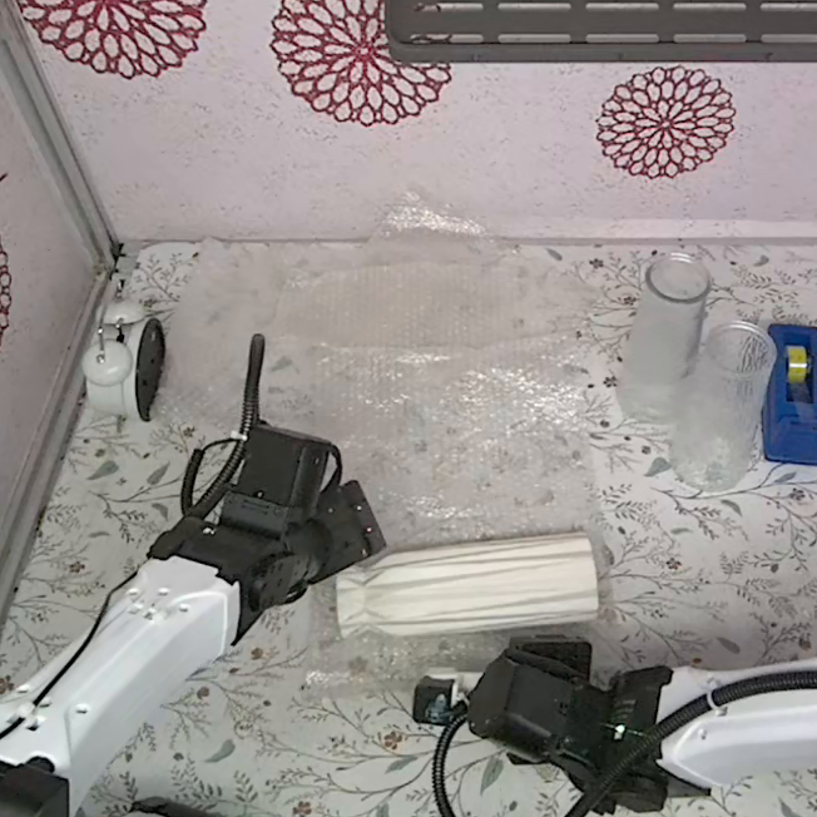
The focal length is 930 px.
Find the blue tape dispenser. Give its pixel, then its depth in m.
(793, 425), 0.981 m
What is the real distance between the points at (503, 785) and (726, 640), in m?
0.252
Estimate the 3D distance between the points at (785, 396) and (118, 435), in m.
0.745
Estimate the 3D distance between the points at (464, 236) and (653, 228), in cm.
26.0
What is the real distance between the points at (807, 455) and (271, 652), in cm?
59.0
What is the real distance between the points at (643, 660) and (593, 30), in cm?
62.6
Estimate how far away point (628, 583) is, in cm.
94.0
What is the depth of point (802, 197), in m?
1.243
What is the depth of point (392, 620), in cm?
86.4
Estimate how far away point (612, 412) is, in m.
1.071
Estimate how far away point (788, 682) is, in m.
0.539
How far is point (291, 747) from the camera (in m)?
0.839
